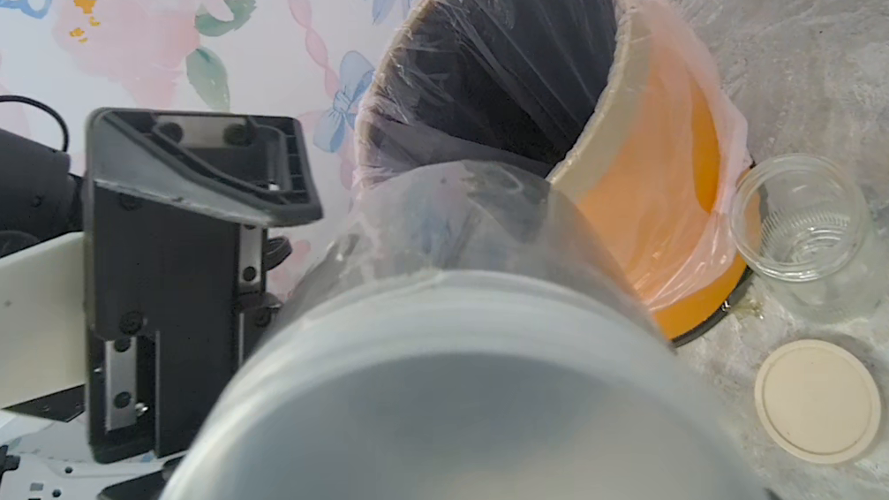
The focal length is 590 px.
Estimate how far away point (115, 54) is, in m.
0.66
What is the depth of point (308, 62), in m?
0.82
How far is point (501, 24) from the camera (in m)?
0.48
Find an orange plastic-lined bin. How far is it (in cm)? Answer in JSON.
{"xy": [549, 70], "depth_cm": 50.3}
